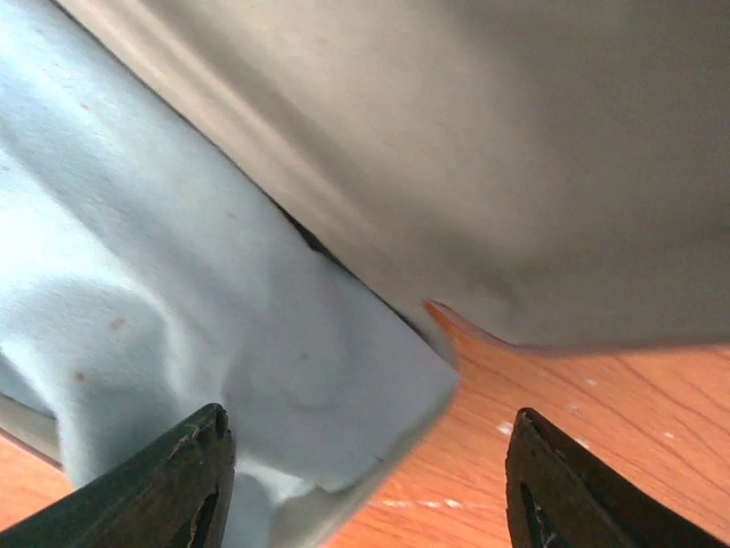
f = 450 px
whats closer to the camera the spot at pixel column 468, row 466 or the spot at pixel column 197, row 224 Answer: The spot at pixel column 197, row 224 is closer to the camera.
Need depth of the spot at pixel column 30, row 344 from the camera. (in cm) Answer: It's 9.0cm away.
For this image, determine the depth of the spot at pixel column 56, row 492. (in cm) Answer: 9.9cm.
